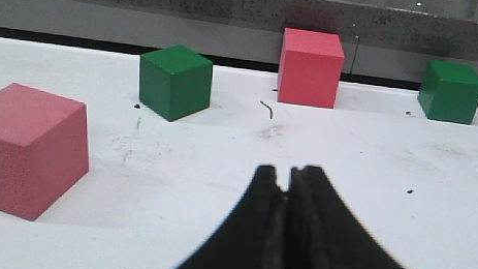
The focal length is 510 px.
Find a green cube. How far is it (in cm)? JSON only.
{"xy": [176, 81], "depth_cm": 44.3}
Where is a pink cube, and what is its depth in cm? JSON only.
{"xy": [310, 66], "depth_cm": 50.3}
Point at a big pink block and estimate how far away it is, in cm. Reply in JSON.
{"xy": [21, 148], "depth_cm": 30.5}
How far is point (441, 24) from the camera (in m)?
0.559
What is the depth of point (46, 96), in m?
0.354
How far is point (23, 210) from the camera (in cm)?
32.8
